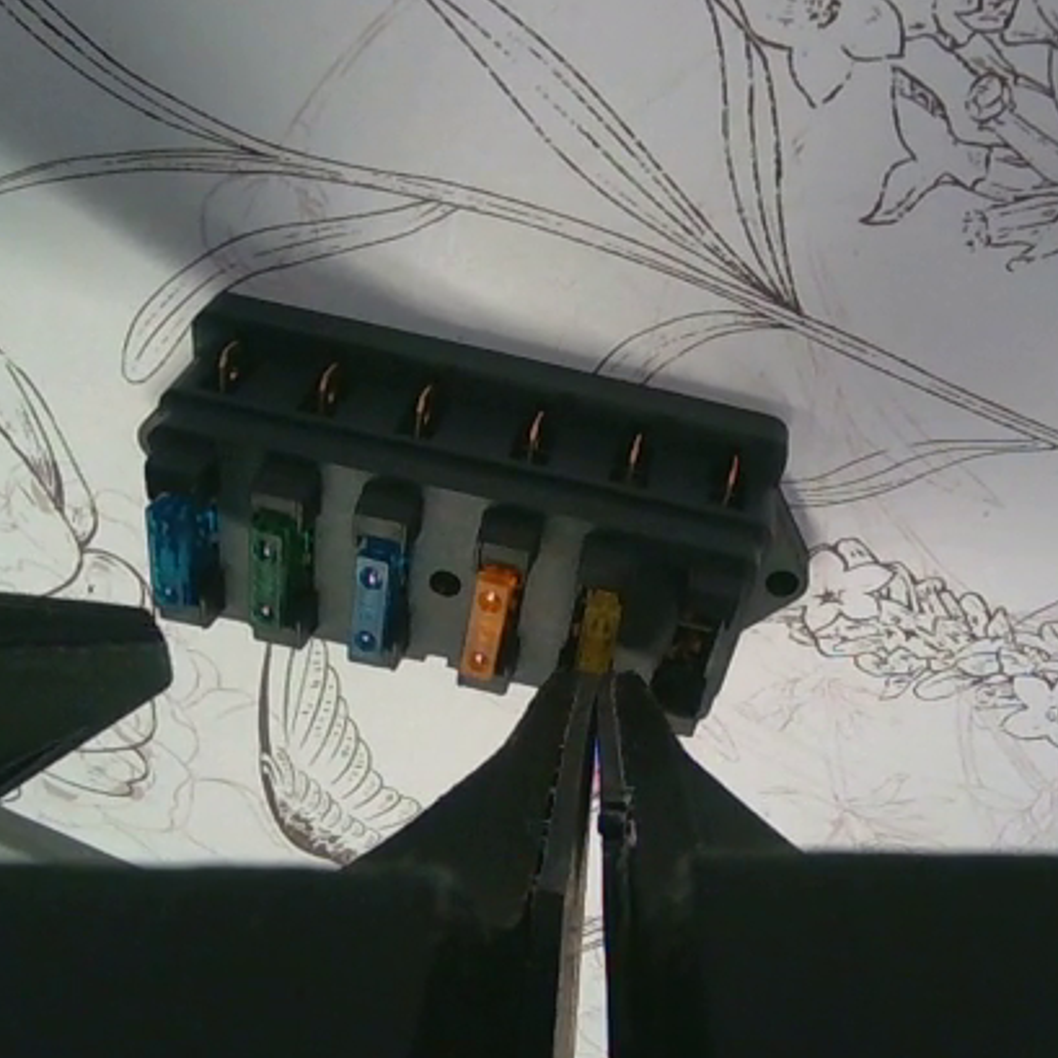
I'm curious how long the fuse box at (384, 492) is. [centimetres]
roughly 10.4 cm
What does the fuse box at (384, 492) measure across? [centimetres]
roughly 4.9 cm
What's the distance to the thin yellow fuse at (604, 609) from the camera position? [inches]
roughly 5.9 in
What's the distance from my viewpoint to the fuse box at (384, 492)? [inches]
roughly 5.7 in
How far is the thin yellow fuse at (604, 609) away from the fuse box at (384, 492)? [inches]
roughly 1.4 in
